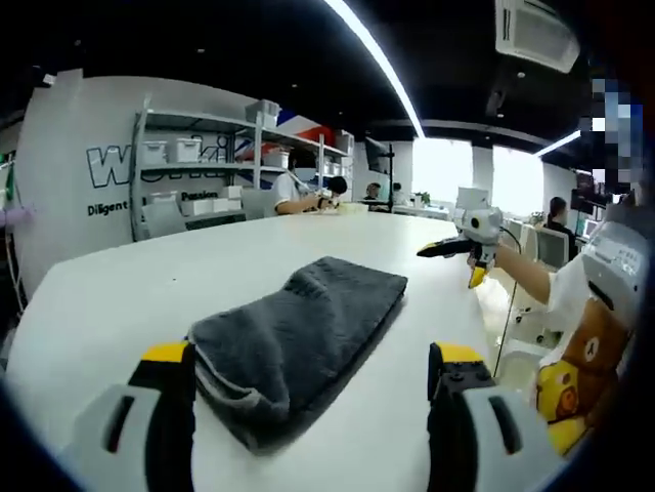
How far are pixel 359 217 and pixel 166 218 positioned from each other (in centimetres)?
145.8

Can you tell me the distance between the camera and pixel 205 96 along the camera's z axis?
6.923ft

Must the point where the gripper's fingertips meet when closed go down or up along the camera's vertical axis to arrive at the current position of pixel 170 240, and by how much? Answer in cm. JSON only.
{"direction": "up", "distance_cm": 8.5}

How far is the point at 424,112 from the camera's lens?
12.372 feet

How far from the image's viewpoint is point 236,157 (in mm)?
2850

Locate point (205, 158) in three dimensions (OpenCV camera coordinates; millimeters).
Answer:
(-1597, -1219, 2443)

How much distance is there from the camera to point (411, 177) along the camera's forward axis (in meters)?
5.273

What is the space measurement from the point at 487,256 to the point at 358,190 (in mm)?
5530

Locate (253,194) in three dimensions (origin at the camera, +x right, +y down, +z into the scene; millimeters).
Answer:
(-749, -581, 2206)

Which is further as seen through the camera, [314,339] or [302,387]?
[314,339]

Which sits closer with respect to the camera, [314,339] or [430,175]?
[314,339]

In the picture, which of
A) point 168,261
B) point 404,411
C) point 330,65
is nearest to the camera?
point 404,411

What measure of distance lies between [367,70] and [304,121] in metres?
1.832

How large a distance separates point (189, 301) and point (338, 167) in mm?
4695

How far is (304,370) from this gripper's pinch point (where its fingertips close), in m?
0.086

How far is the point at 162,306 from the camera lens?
0.307m

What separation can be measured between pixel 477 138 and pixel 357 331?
251.97 inches

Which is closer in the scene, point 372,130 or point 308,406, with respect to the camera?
point 308,406

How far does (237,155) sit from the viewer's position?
112.09 inches

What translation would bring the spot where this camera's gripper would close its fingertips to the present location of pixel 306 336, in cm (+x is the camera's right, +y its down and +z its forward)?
(-1.6, 5.2, 10.9)

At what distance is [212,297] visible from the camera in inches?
14.49

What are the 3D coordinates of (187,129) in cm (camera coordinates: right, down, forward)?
(-162.4, -142.5, 193.4)

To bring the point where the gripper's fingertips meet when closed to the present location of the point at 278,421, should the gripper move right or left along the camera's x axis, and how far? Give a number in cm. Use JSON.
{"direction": "left", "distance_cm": 3.1}

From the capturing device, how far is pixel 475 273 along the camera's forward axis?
0.310 meters

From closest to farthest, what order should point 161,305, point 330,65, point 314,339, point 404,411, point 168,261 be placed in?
1. point 404,411
2. point 314,339
3. point 161,305
4. point 168,261
5. point 330,65

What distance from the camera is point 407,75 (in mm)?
2491

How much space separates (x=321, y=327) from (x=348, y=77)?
3.976 meters
